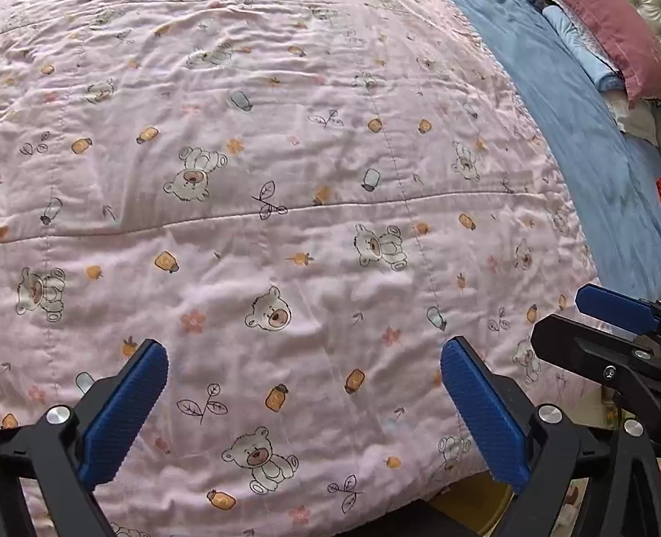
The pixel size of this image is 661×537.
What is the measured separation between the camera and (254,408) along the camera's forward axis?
0.834 feet

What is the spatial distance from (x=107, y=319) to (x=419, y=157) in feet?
1.18

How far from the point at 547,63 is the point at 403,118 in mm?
682

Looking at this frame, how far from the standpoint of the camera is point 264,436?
252 millimetres

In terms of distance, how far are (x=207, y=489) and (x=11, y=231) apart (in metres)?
0.28

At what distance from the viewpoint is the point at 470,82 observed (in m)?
0.47

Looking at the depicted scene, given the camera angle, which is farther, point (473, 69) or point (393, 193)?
point (473, 69)

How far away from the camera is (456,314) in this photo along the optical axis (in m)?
0.34

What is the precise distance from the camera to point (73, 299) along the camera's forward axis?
0.23m

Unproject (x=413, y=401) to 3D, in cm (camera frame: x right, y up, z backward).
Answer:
(7.9, -12.5, -30.4)

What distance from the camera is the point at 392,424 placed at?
11.52 inches

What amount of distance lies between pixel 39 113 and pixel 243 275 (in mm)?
291

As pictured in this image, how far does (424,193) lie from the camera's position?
36.7 centimetres

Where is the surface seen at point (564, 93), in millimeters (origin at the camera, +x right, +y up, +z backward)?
(605, 423, -649)

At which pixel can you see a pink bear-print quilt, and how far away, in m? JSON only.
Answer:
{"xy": [233, 184], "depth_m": 0.298}

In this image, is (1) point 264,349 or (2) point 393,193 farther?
(2) point 393,193

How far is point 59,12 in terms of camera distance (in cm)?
27.8

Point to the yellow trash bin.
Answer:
[495,501]

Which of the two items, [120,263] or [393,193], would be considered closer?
[120,263]
